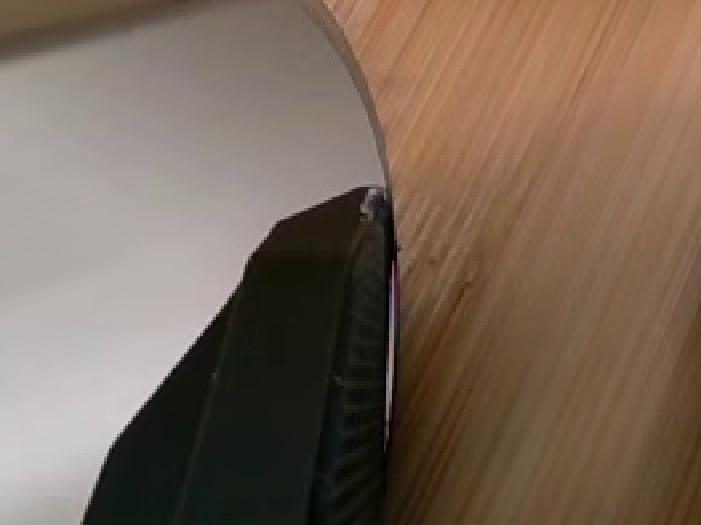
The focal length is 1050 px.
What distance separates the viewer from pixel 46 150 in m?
0.18

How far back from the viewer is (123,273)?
17.9cm

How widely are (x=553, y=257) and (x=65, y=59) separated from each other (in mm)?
117

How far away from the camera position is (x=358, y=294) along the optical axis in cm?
7.6

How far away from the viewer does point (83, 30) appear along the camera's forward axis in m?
0.18

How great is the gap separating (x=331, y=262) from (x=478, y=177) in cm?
2.2

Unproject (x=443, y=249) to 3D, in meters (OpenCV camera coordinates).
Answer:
(0.008, -0.001, 0.091)

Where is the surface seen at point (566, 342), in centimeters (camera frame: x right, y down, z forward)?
(1.9, 0.7, 9.0)

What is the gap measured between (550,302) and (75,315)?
0.10 meters

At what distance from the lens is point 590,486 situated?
89 mm

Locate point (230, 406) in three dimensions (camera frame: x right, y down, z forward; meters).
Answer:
(-0.007, 0.009, 0.068)

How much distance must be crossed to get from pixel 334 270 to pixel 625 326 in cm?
2.9

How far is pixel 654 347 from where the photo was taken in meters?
0.09

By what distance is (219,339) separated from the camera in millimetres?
77

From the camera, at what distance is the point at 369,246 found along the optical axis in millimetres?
83

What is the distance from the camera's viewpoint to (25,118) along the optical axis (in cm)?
17.9
